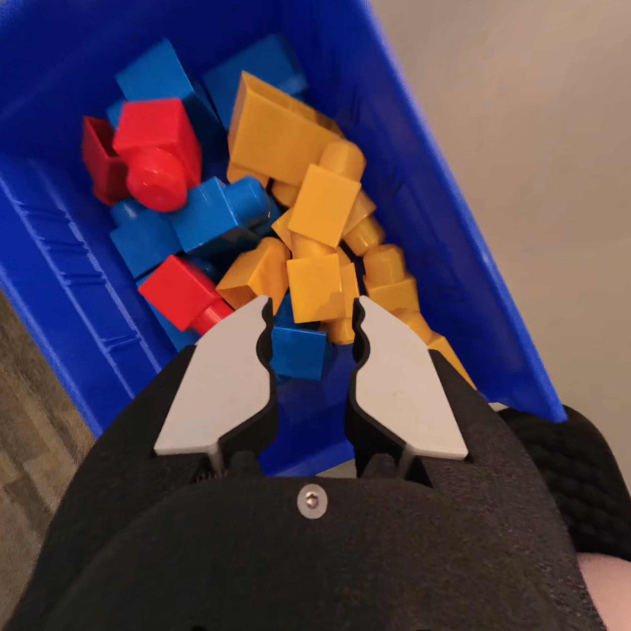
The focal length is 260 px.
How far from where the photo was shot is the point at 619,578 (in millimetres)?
197

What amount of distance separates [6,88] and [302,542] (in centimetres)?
24.4

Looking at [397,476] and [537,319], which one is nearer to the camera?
[397,476]

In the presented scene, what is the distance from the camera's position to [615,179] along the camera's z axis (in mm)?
190

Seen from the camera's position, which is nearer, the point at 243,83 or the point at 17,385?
the point at 243,83

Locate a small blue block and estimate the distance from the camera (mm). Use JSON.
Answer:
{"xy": [298, 351], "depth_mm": 164}

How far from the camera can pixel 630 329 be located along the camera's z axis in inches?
7.96

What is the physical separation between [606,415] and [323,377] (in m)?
0.229

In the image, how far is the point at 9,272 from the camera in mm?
138

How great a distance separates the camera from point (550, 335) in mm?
209

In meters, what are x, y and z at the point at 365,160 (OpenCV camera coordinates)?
(0.031, -0.096, 0.164)

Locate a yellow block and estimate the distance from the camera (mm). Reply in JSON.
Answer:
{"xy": [315, 290], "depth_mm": 157}

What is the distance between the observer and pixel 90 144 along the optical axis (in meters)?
0.172

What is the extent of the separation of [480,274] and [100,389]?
209mm

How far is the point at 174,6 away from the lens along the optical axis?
141mm

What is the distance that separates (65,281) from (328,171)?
170 mm

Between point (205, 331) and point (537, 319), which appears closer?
point (205, 331)

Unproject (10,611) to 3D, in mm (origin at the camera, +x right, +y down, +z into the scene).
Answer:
(-1543, 1494, 1337)

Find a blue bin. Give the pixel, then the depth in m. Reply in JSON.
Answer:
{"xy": [427, 164], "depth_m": 0.114}

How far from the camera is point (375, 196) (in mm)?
177
